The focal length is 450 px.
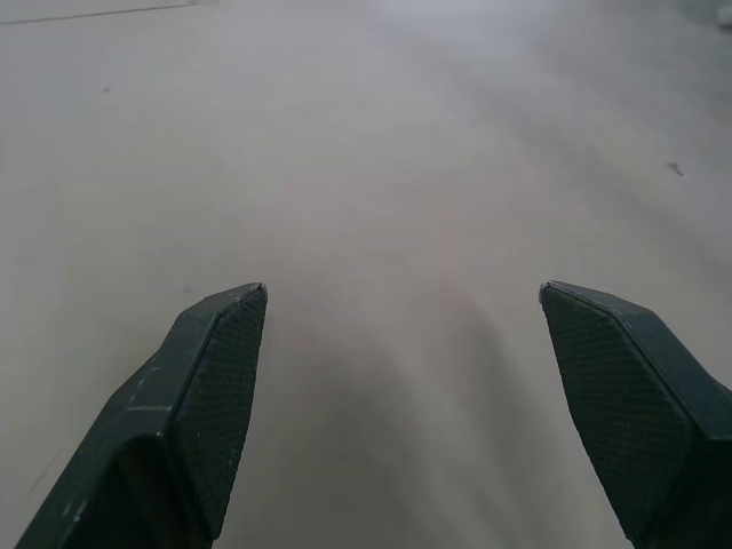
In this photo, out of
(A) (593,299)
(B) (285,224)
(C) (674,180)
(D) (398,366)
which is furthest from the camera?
(C) (674,180)

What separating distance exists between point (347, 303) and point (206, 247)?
42 millimetres

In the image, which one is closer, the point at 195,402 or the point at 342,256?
the point at 195,402

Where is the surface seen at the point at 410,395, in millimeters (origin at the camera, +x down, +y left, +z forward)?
(28, -11, 106)

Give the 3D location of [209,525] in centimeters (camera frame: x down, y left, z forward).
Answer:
(3.5, 2.2, 6.4)

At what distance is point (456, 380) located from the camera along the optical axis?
11.0cm

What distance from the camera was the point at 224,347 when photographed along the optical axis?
7.5cm

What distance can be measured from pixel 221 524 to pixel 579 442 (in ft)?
0.252

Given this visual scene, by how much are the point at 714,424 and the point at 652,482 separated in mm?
12

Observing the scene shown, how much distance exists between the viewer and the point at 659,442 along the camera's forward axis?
0.061 meters

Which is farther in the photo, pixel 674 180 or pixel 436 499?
pixel 674 180

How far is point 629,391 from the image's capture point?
0.067m

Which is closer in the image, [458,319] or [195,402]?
[195,402]

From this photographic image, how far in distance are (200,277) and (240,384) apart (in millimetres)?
44

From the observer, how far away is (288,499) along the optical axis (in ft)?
0.275

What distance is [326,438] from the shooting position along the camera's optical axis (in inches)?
3.76

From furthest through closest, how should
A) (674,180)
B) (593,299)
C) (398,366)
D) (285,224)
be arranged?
(674,180) > (285,224) > (398,366) > (593,299)

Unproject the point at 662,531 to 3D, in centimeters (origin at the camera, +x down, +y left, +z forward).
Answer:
(3.5, -4.1, 6.2)

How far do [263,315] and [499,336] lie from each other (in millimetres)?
60

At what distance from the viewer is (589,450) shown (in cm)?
8.1

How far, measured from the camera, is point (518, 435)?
10.2cm

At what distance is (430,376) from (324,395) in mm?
26

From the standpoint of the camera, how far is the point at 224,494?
0.070 m
